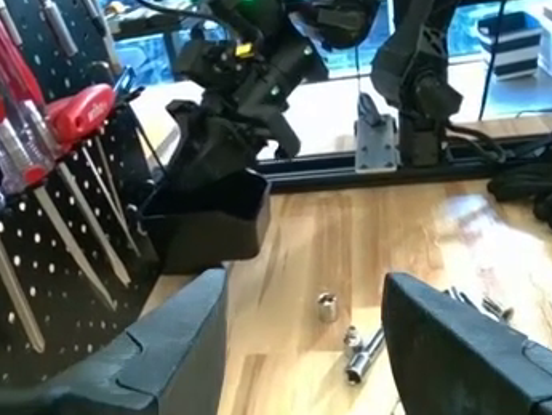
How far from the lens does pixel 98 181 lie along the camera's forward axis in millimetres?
418

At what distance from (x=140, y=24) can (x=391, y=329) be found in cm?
188.9

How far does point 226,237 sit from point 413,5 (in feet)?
1.12

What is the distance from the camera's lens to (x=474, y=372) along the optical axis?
0.226 feet

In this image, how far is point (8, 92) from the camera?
0.933ft

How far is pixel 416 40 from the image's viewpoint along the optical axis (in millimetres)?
575

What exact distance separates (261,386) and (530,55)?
3.03m

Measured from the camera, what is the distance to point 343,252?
0.55m

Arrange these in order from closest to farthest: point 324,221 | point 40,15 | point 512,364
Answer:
point 512,364 → point 40,15 → point 324,221

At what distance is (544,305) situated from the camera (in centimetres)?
44.1

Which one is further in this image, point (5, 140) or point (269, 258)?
point (269, 258)

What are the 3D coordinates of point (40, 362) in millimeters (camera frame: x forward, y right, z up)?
(327, -153, -101)

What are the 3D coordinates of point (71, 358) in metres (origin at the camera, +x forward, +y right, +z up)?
(0.362, -0.147, -0.108)

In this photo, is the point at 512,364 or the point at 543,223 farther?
the point at 543,223

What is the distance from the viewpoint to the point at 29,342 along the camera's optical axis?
316 mm

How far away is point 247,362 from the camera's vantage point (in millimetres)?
434

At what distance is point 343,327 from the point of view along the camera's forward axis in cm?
45.4

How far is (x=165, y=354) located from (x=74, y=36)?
1.224 feet

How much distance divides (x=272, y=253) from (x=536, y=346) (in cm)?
49.5

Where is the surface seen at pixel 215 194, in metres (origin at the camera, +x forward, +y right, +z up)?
(0.525, -0.063, 0.013)

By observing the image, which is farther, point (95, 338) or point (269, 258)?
point (269, 258)

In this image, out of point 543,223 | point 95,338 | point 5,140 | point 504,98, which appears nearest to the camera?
point 5,140

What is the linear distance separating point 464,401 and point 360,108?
30.30 inches
